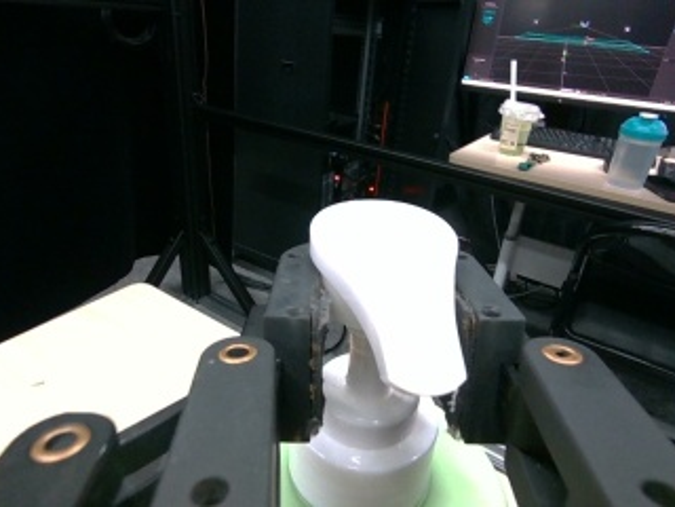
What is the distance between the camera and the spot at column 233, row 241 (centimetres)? 193.1 centimetres
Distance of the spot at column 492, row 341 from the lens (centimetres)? 7.7 centimetres
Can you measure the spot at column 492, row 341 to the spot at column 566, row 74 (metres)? 1.469 metres
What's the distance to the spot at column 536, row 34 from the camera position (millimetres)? 1295 millimetres
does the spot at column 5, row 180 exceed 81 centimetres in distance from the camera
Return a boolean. True
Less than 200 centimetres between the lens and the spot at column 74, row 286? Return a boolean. True
